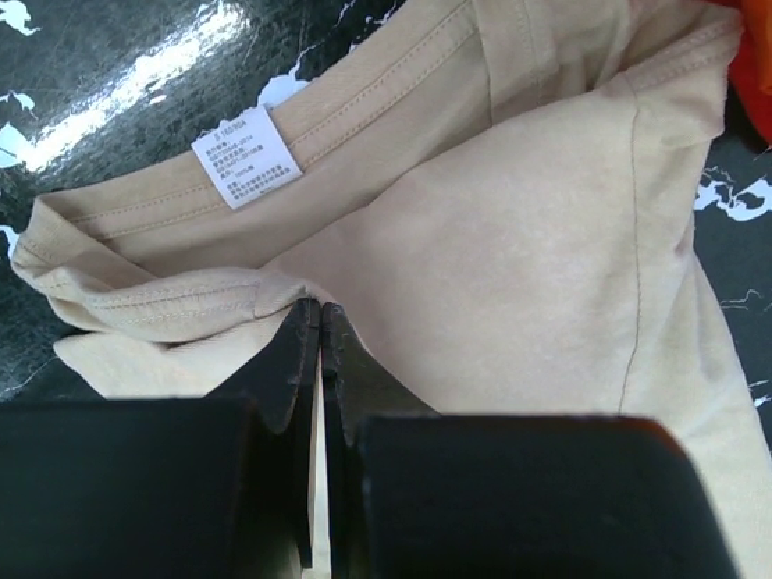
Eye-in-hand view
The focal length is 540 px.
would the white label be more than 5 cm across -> no
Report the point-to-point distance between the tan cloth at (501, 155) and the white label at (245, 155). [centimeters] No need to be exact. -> ~9 cm
